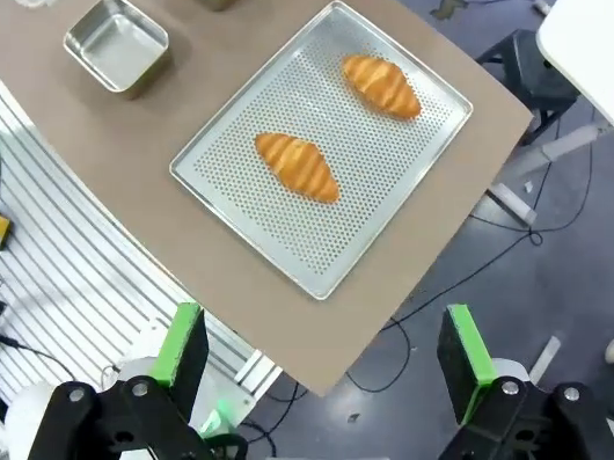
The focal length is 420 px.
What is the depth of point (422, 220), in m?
0.636
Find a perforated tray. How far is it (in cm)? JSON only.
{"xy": [298, 95], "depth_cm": 65.2}
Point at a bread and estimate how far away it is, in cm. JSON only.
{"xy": [295, 159], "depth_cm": 58.5}
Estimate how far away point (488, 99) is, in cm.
68.6
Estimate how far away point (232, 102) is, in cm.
63.5
